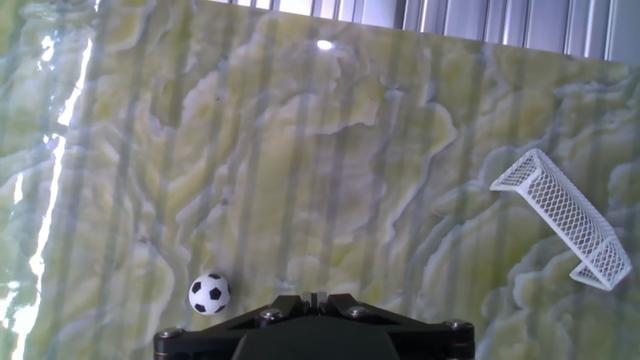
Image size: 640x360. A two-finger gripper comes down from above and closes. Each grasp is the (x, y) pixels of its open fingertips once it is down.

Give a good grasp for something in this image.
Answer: [[193, 267], [234, 313]]

